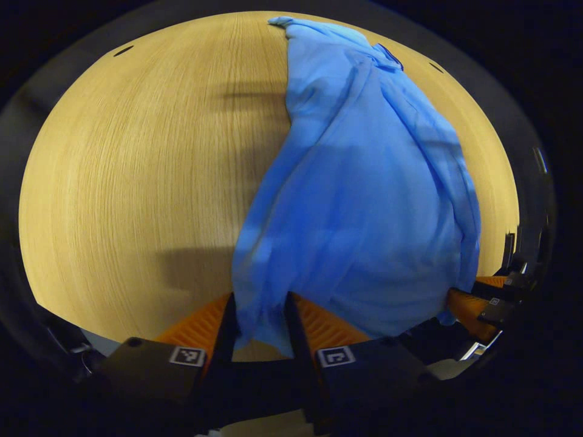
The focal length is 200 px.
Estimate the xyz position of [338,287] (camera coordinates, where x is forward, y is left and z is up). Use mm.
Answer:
(162, -44, -69)

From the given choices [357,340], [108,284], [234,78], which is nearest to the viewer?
[357,340]

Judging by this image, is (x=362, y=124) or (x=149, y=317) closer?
(x=149, y=317)

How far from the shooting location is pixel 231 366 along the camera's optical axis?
0.183ft

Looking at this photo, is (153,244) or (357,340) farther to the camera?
(153,244)

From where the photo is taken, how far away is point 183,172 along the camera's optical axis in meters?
0.146

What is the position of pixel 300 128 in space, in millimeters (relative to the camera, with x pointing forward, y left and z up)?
(162, -11, 94)

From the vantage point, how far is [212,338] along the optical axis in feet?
0.253

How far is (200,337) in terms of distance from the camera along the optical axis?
7.5cm

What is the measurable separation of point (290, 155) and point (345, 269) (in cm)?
12.0

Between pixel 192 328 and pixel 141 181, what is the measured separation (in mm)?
152

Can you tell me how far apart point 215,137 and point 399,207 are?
0.192 m

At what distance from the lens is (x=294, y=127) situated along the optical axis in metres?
0.162

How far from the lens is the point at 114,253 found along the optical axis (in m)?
0.129

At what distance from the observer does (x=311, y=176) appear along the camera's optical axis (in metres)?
0.158

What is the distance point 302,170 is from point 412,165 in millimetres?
134

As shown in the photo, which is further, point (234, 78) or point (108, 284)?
point (234, 78)

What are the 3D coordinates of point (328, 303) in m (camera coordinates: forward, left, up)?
(0.156, -0.035, -0.085)

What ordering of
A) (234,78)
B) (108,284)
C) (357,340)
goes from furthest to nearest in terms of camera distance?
(234,78) > (108,284) > (357,340)

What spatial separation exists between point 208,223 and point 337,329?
0.426 ft

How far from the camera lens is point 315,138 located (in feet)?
0.538

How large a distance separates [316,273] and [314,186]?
0.082 meters

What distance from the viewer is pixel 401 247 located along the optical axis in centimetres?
16.6
